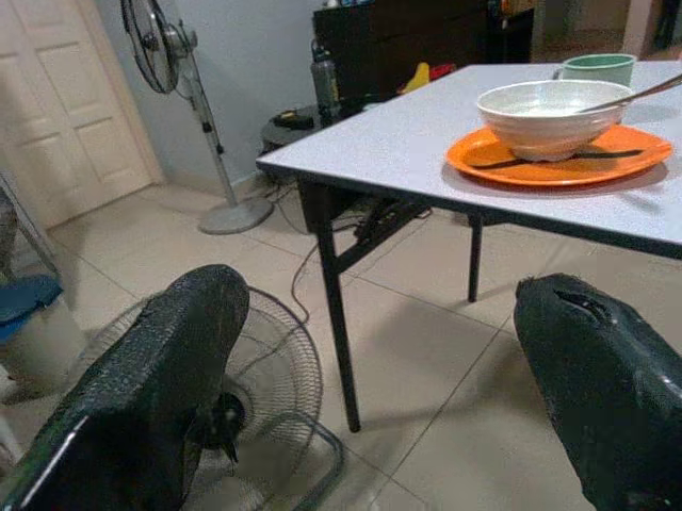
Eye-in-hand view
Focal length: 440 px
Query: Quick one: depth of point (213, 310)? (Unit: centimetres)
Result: Roughly 8.3 cm.
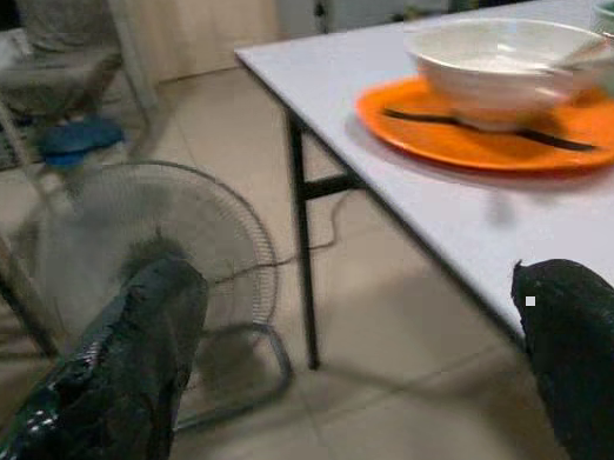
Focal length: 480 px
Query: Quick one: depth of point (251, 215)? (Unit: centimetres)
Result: Roughly 81.3 cm.
